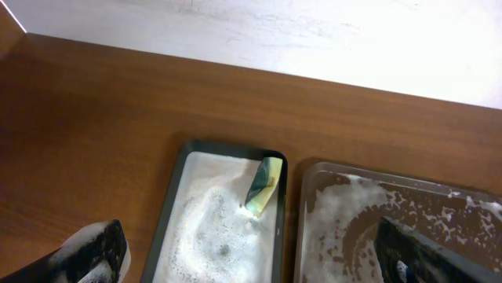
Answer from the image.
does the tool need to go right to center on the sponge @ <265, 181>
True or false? true
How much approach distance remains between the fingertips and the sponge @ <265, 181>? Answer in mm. 269mm
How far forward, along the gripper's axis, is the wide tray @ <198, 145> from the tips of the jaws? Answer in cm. 34.3cm
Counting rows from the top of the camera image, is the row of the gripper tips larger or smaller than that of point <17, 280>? smaller
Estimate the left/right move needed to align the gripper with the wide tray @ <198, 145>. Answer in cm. left by 9.8cm
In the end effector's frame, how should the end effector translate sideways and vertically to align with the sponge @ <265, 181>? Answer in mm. right by 22mm, down by 164mm
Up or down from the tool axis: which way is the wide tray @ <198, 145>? down
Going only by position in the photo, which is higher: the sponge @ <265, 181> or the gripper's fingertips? the sponge @ <265, 181>
